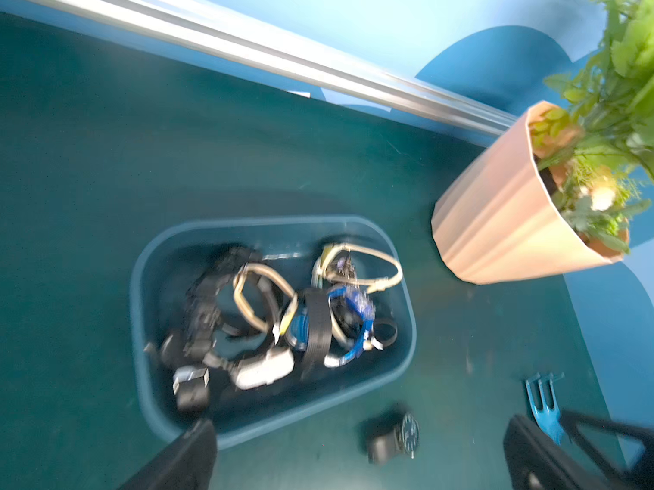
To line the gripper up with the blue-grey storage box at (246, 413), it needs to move 0.101 metres to the left.
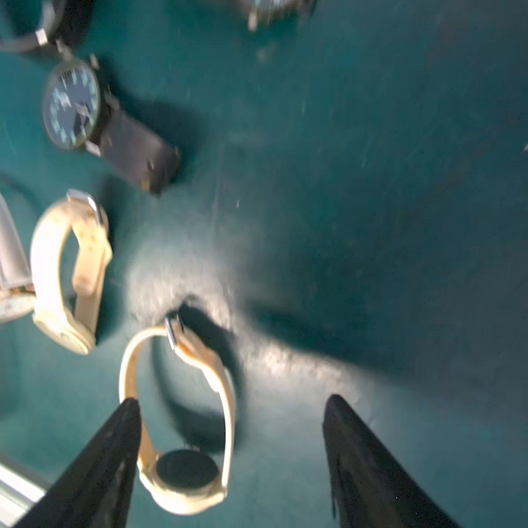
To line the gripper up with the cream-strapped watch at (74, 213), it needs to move 0.069 metres to the left.
